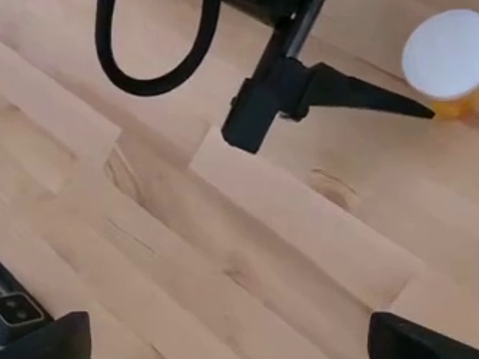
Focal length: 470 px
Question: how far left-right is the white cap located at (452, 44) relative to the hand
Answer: 12.4 centimetres to the right.

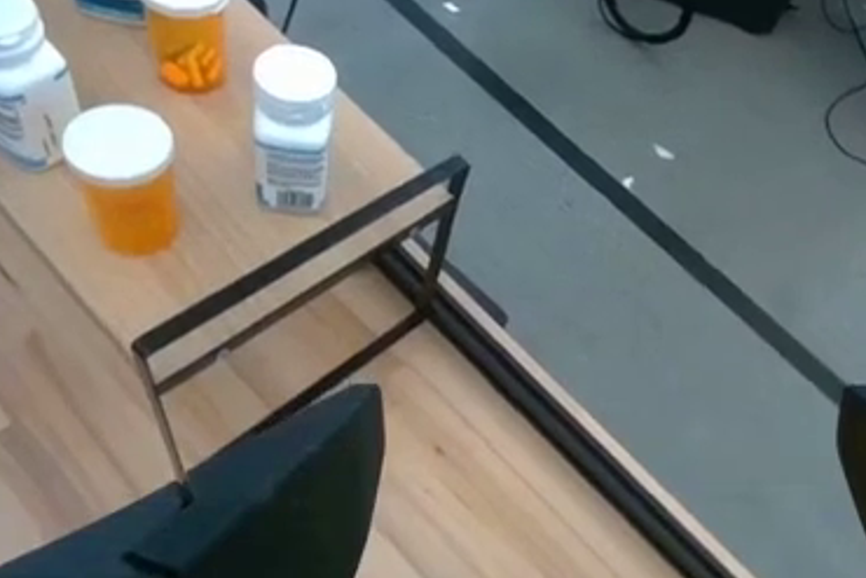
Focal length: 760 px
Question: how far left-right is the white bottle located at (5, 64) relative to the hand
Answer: 26.1 centimetres to the left.

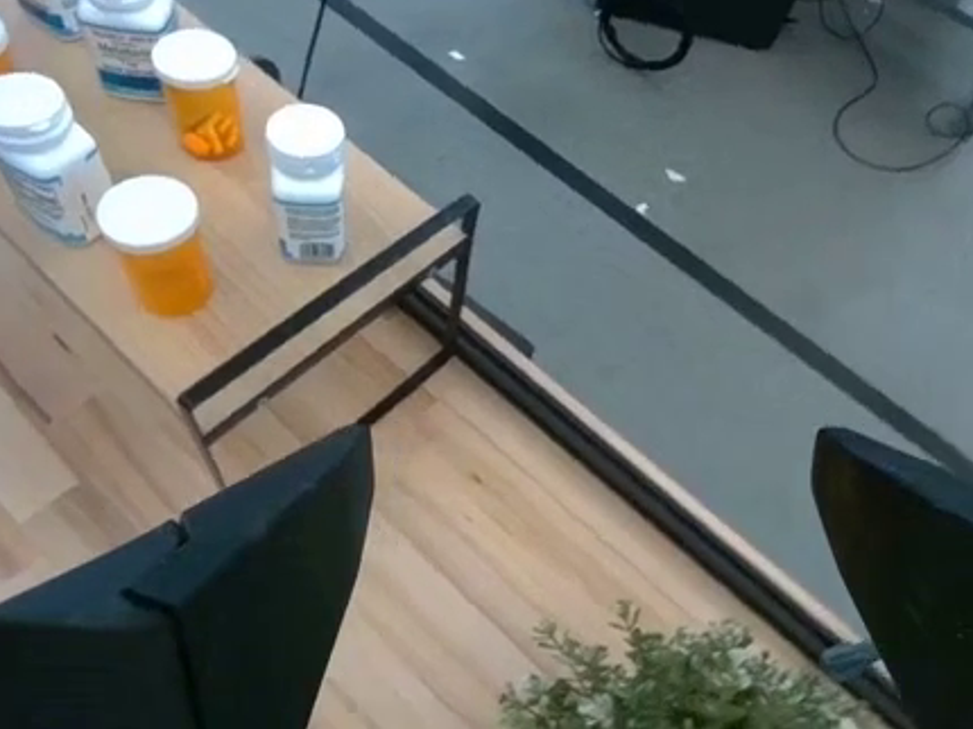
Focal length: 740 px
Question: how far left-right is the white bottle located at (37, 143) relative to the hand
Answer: 25.4 centimetres to the left.

